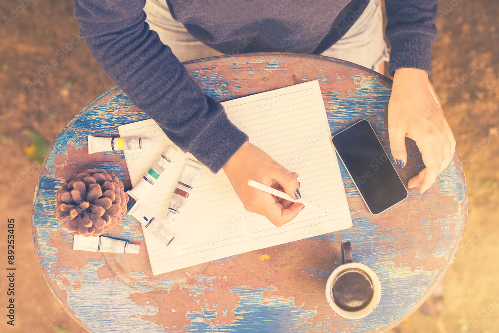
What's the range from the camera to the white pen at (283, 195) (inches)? 16.3 inches
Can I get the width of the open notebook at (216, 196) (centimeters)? 31.1 centimeters
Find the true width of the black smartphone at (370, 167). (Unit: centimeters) 6.3 centimeters
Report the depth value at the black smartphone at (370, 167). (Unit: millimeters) 468 millimeters
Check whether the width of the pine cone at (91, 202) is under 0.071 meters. No
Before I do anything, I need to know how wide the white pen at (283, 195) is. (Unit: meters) 0.008 meters
